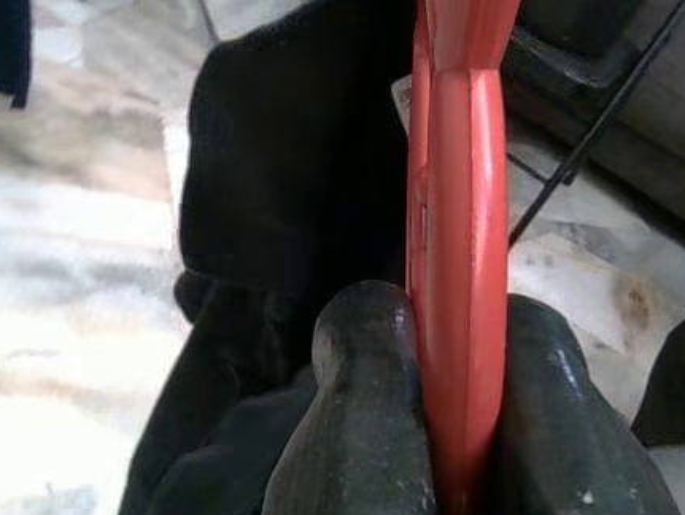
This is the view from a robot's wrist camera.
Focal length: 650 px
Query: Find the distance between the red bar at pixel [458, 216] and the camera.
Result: It's 66 mm away.
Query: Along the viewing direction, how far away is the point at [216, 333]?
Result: Approximately 247 mm.
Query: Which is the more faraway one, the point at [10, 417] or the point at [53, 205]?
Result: I'd go with the point at [53, 205].
